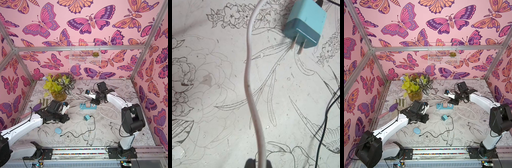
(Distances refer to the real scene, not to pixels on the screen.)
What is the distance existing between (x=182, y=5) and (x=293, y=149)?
20.5cm

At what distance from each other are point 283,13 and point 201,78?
0.127 meters

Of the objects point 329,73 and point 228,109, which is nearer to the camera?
point 228,109

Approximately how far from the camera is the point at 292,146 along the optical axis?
223 millimetres

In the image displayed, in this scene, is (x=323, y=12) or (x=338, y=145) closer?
(x=323, y=12)

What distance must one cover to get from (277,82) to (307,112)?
0.202ft

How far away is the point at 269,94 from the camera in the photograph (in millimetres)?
207

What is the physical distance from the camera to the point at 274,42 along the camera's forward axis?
207 mm

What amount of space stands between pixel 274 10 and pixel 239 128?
5.53 inches

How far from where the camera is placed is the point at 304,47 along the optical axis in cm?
21.6

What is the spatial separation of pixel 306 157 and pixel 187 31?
0.686 feet

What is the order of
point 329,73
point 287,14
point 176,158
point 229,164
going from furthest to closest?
point 329,73
point 287,14
point 229,164
point 176,158

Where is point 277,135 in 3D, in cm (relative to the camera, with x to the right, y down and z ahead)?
(2.7, 6.0, 21.3)

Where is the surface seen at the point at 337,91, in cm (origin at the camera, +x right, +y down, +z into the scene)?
(12.2, 0.9, 25.0)

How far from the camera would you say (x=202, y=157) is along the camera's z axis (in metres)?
0.180

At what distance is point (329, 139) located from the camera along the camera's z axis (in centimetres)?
24.7

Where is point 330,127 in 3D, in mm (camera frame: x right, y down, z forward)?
(110, 60, 248)

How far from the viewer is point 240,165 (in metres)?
0.196

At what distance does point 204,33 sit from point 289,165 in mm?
184

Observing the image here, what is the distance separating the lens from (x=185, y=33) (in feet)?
0.551

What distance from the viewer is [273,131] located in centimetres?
21.1

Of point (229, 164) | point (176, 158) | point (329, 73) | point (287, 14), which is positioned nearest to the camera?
point (176, 158)
